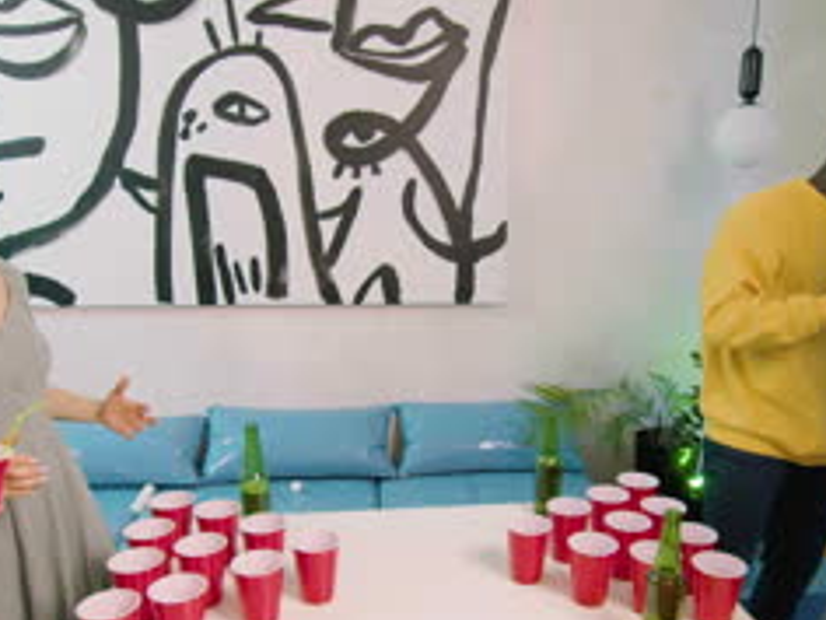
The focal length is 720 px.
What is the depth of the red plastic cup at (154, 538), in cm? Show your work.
Edge pixels: (122, 530), (173, 548)
Actual span ≈ 9.0 cm
Apparent span = sqrt((173 - 122)^2 + (548 - 530)^2) = 54 px
Distance from the camera = focal length * actual span / apparent span = 720 * 9.0 / 54 = 120.0 cm
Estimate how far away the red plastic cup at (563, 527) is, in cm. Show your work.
Edge pixels: (563, 496), (563, 562)
Actual span ≈ 12.1 cm
Apparent span = 562 - 496 = 66 px
Distance from the camera = focal length * actual span / apparent span = 720 * 12.1 / 66 = 132.0 cm
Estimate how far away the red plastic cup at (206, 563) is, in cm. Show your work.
Edge pixels: (210, 531), (210, 605)
Actual span ≈ 11.9 cm
Apparent span = 605 - 531 = 74 px
Distance from the camera = focal length * actual span / apparent span = 720 * 11.9 / 74 = 115.8 cm
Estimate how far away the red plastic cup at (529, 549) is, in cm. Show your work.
Edge pixels: (528, 514), (528, 585)
Actual span ≈ 12.3 cm
Apparent span = 585 - 514 = 71 px
Distance from the camera = focal length * actual span / apparent span = 720 * 12.3 / 71 = 124.7 cm
